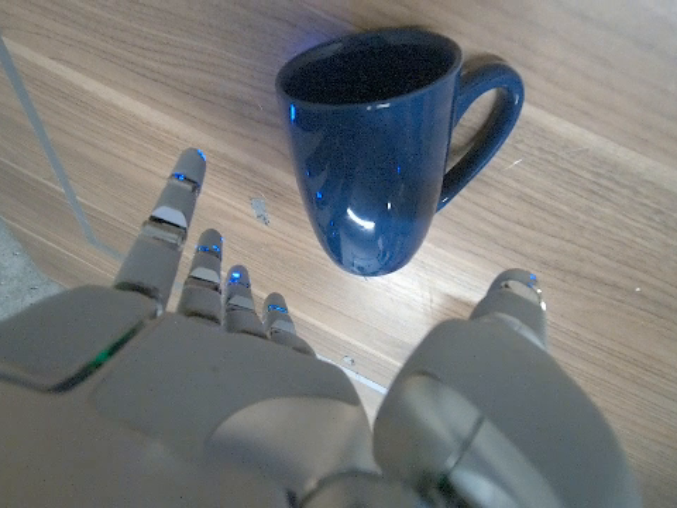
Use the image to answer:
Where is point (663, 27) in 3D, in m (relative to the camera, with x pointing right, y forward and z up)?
(0.134, 0.143, 0.087)

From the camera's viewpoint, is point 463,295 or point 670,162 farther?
point 463,295

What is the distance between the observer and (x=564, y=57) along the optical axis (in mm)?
158

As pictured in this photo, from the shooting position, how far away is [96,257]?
486 millimetres

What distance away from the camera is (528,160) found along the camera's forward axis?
19.2 cm

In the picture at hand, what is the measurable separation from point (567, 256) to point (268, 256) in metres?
0.254

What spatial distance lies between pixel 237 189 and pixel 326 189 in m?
0.158

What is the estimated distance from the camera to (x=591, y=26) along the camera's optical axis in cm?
14.9

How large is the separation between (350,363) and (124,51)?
38.0 cm

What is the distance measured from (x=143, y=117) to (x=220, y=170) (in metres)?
0.078

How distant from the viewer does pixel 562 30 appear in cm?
15.2

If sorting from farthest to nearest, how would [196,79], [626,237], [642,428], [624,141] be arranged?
1. [642,428]
2. [196,79]
3. [626,237]
4. [624,141]

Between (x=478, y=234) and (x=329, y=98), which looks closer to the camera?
(x=329, y=98)

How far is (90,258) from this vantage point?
1.629ft

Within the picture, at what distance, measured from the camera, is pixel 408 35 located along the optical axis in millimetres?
162

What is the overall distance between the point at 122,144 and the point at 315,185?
0.253 meters

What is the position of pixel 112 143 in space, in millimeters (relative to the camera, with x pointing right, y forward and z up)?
(-226, 297, 102)

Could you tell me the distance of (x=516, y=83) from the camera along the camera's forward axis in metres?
0.159

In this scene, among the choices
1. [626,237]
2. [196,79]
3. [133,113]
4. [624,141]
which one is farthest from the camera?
[133,113]

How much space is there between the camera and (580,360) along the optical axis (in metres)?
0.279

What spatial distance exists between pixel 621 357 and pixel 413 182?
244 millimetres

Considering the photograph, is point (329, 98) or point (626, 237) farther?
point (626, 237)

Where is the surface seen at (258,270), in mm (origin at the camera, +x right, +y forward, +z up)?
(-93, 352, -17)
